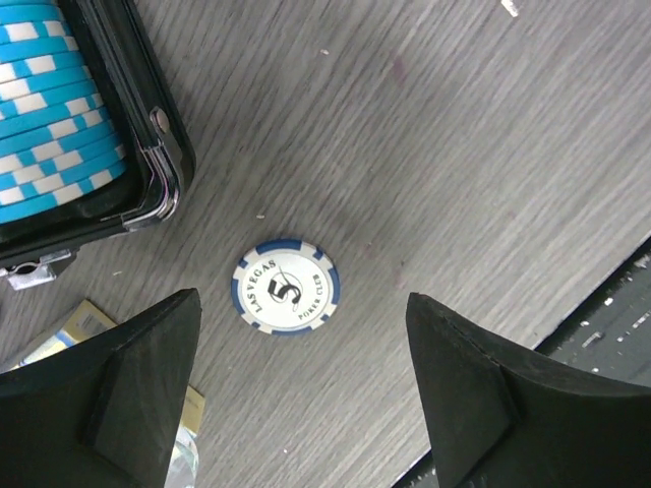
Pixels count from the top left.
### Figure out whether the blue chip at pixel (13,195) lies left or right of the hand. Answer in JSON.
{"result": "left"}

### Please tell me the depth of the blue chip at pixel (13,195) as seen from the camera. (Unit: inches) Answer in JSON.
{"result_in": 3.8}

